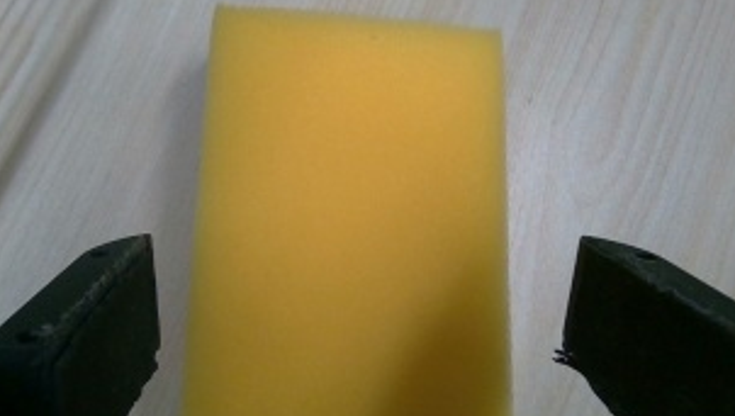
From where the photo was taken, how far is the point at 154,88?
0.464ft

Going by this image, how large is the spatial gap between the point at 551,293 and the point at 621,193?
38 mm

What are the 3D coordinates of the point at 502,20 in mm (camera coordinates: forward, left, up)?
(166, -40, 56)

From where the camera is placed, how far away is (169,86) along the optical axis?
0.14m

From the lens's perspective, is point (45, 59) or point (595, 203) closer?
point (45, 59)

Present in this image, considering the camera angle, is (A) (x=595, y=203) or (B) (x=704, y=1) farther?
(B) (x=704, y=1)

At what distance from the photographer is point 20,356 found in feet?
0.18

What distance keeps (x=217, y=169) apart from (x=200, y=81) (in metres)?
0.04

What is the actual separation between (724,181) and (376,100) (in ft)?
0.39

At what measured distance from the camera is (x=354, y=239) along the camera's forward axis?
4.47 inches

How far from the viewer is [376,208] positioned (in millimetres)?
116

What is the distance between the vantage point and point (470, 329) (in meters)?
0.12

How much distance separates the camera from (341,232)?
0.372 feet

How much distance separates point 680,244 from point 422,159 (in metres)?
0.09

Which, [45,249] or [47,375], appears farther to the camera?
[45,249]

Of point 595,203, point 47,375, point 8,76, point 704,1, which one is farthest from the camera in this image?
point 704,1

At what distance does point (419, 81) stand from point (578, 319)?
61 millimetres

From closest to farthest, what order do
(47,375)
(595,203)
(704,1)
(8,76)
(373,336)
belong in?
(47,375) → (373,336) → (8,76) → (595,203) → (704,1)

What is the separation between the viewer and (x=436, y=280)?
11.6 cm

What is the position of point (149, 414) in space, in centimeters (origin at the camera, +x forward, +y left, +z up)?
(12.6, 5.5, -5.2)

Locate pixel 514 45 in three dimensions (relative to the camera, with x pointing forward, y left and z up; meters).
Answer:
(0.165, -0.043, 0.049)

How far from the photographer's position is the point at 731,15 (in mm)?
182

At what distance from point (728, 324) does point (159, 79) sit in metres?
0.14
